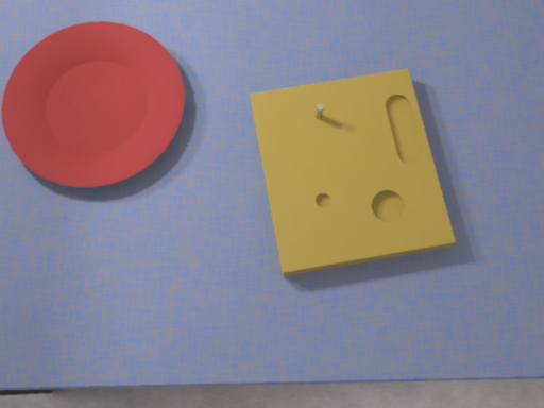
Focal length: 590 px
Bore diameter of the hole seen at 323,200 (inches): 0.5
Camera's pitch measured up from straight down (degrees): 17
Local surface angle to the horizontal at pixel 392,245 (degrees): 0
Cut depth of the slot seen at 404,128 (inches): 0.2
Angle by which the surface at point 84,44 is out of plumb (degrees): 75
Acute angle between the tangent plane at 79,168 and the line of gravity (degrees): 76
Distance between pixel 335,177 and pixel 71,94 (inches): 10.7
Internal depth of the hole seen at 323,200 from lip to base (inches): 0.2
